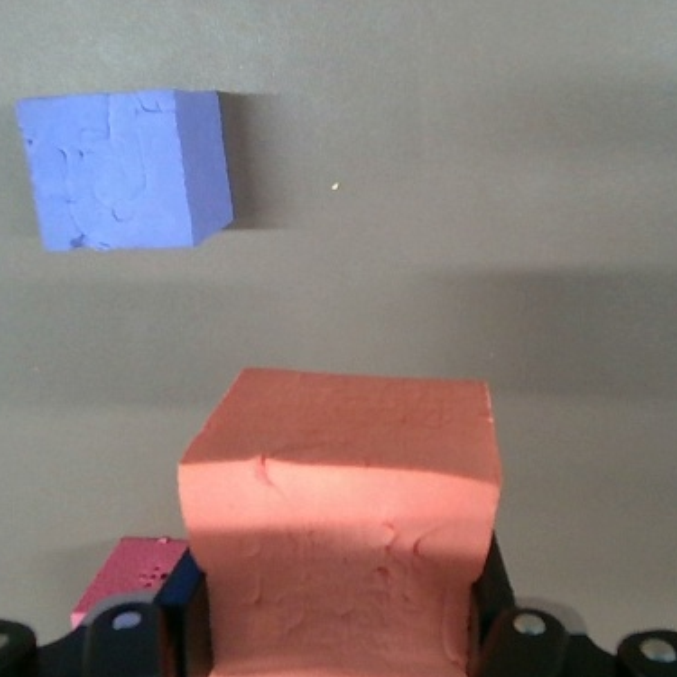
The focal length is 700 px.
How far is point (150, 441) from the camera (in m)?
0.368
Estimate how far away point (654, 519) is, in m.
0.365
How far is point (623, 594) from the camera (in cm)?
38.1
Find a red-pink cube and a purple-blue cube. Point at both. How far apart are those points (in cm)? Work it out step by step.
Red-pink cube: pixel (129, 576), depth ≈ 35.9 cm
Purple-blue cube: pixel (125, 168), depth ≈ 26.3 cm
Difference in the image plane ≈ 19.3 cm
Depth difference = 35.9 - 26.3 = 9.6 cm
Distance = sqrt(difference in the image plane^2 + depth difference^2) = sqrt(19.3^2 + 9.6^2) = 21.6 cm
